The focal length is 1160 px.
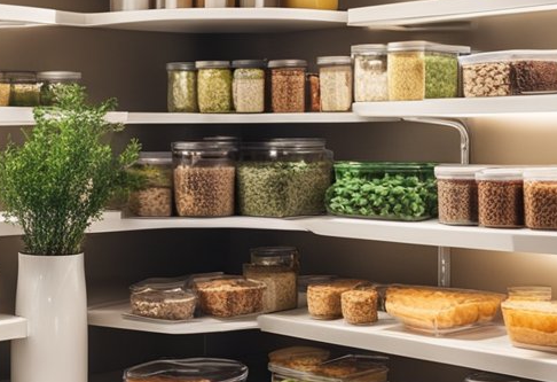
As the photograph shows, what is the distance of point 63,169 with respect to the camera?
2986 mm

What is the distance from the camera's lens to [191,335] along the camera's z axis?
3.79 metres

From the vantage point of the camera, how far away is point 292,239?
148 inches

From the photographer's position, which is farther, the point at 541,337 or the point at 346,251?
the point at 346,251

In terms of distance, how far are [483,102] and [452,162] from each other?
56 cm

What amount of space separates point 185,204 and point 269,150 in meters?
0.29

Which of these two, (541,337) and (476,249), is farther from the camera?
(476,249)

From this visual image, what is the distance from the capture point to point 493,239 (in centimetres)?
271

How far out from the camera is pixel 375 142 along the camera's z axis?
347 centimetres

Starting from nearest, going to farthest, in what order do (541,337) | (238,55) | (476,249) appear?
(541,337), (476,249), (238,55)

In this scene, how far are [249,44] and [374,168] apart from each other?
0.91m

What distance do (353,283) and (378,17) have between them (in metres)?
0.74

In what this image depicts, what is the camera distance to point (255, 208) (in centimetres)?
329

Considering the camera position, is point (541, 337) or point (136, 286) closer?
point (541, 337)

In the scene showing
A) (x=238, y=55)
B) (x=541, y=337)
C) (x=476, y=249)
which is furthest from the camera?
(x=238, y=55)

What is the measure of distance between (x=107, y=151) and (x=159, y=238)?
82cm

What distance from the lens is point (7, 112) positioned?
9.84 ft

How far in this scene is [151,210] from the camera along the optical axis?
331 cm

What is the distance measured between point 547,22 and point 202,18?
0.91m

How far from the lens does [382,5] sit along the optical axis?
10.9 ft

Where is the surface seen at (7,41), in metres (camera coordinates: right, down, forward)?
(-0.80, -0.44, 3.37)

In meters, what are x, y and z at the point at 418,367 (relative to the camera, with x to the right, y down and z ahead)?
(0.40, 0.51, 3.38)

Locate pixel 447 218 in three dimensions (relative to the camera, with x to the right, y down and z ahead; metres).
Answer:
(0.41, 0.07, 2.86)
